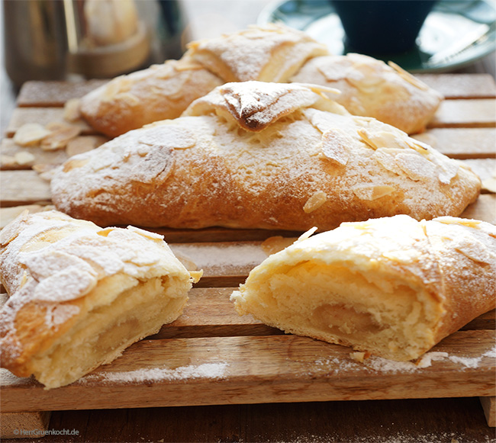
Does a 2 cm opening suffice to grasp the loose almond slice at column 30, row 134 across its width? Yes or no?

yes

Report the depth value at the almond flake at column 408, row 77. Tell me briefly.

Estimated at 36 cm.

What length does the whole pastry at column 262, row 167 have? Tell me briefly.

It's about 14 cm long.

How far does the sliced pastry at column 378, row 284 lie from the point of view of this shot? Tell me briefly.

26 cm or so.

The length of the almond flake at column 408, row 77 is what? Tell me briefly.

About 2 cm, I think.

